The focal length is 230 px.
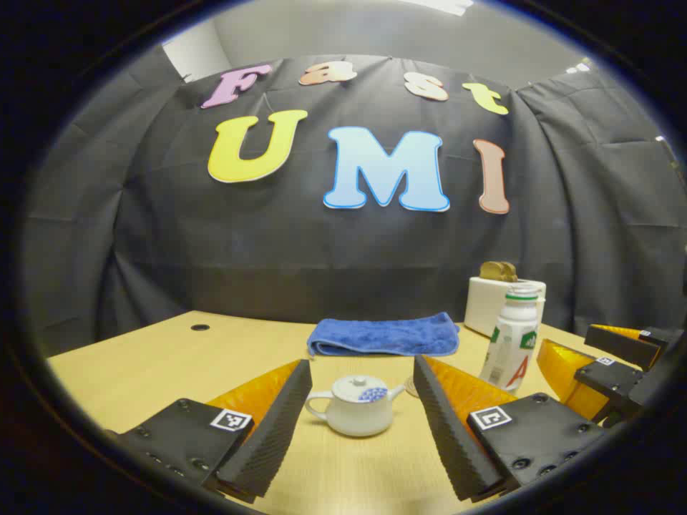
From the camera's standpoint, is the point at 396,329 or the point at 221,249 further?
the point at 221,249

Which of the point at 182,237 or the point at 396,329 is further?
the point at 182,237

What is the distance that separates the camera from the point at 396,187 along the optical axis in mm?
687

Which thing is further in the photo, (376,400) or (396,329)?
(396,329)

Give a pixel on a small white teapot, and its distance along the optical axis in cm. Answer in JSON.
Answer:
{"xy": [354, 406], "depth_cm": 21.2}

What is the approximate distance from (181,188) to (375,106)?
31.60 inches

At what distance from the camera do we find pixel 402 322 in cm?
62.7

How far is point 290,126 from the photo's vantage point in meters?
0.701

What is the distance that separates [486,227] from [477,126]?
48.5 cm

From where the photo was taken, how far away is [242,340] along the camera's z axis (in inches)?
20.54

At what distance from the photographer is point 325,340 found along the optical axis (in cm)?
48.3

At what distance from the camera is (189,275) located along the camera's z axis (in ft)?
2.319

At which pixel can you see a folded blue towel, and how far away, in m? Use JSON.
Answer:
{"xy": [385, 336], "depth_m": 0.509}

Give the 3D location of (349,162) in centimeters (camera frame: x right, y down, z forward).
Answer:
(1.4, -35.1, 69.5)

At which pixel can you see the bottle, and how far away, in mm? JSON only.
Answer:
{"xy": [512, 347], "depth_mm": 195}

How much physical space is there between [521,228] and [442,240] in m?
0.353

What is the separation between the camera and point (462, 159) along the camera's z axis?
26.39 inches

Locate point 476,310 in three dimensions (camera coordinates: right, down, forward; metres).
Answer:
(0.375, 0.170, 0.567)

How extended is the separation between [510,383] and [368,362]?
0.304 metres

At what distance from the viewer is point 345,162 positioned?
2.282 feet

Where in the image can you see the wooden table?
(136, 364)
